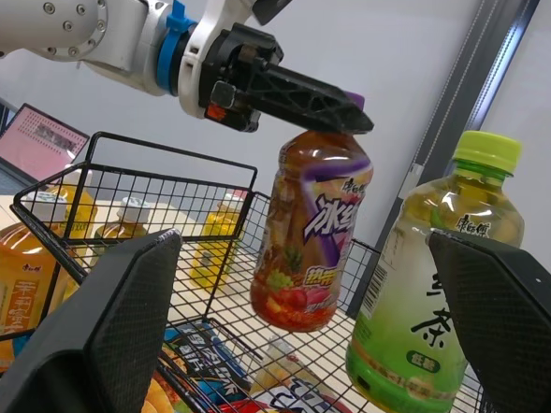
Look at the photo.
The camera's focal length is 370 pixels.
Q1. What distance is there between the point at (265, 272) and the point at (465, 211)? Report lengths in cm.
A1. Around 11.8cm, point to point.

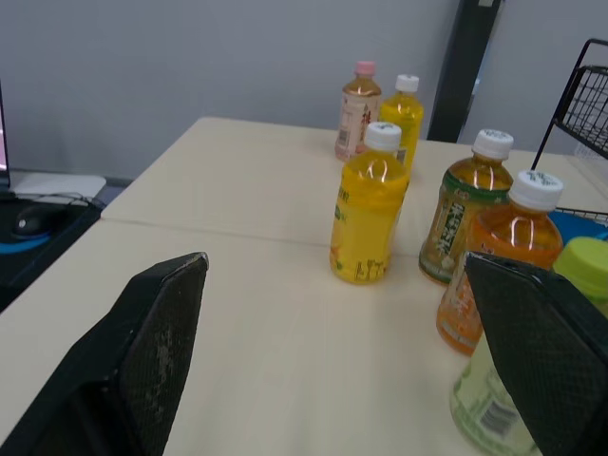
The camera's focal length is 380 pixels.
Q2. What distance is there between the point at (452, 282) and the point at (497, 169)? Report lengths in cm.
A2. Around 10.6cm, point to point.

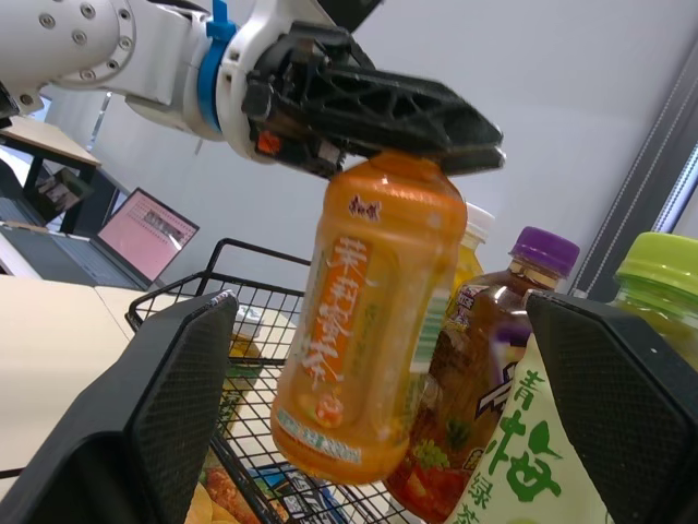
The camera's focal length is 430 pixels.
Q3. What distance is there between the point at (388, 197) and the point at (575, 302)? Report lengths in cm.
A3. Around 7.3cm, point to point.

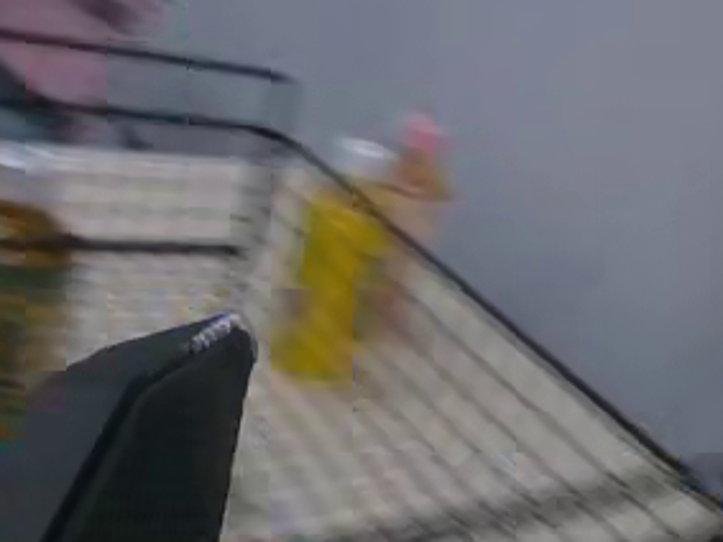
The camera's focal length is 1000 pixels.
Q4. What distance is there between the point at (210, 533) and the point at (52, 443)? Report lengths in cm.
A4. Around 2.5cm, point to point.

